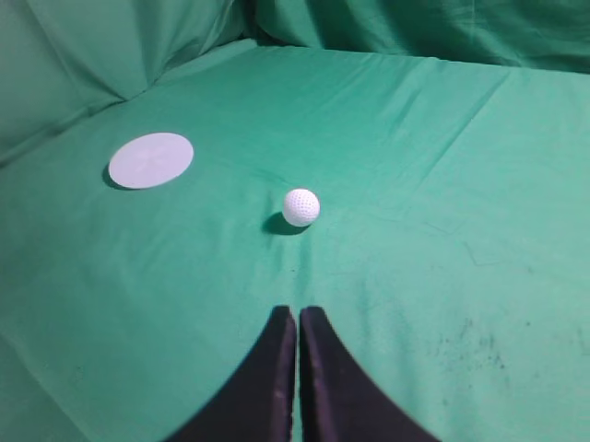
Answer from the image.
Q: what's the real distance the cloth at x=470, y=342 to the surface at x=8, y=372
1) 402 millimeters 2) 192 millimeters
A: 1
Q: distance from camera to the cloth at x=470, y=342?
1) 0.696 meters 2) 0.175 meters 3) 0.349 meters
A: 3
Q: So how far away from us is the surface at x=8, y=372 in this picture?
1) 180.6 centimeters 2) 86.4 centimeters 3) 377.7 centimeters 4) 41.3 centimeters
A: 4
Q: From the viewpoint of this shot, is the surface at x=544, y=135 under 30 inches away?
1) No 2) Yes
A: 2
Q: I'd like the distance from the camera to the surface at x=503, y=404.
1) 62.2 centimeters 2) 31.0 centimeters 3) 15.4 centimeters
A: 2
